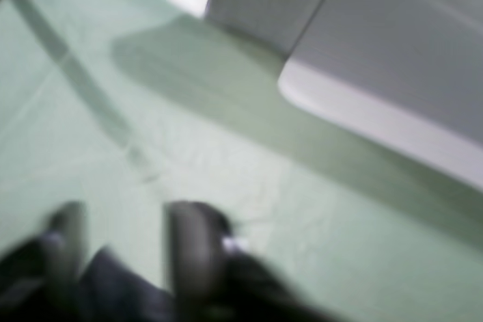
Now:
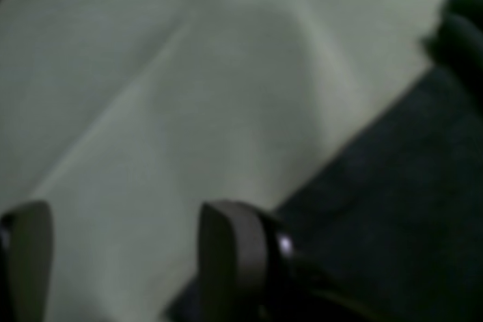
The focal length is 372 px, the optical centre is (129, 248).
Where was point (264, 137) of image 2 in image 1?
out of view
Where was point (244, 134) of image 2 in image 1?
out of view
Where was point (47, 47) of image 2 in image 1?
out of view
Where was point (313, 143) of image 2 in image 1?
out of view
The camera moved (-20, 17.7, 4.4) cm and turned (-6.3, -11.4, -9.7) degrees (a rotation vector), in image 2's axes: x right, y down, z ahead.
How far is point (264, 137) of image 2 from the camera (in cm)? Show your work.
In image 1: out of view, so can't triangulate
Estimated depth ≈ 19.7 cm
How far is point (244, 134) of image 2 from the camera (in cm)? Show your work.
In image 1: out of view, so can't triangulate
Estimated depth ≈ 19.7 cm
